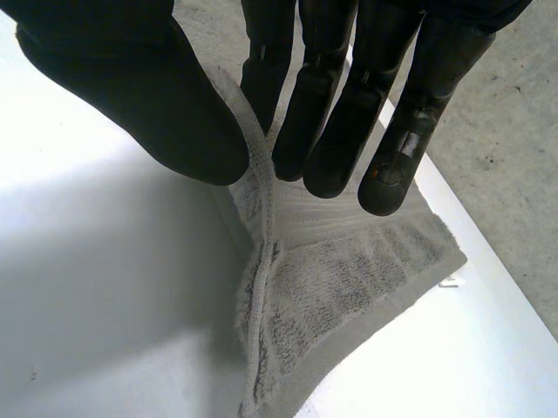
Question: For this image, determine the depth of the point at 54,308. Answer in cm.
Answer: The camera is 12.1 cm from the point at 54,308.

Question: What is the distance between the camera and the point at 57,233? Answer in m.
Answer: 0.133 m or so.

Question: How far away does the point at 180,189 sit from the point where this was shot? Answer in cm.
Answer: Roughly 18.0 cm from the viewpoint.

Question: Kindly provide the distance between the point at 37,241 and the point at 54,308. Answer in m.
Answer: Around 0.026 m, point to point.

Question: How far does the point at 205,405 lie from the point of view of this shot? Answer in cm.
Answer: About 13.4 cm.

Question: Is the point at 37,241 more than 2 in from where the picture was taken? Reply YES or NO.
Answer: YES

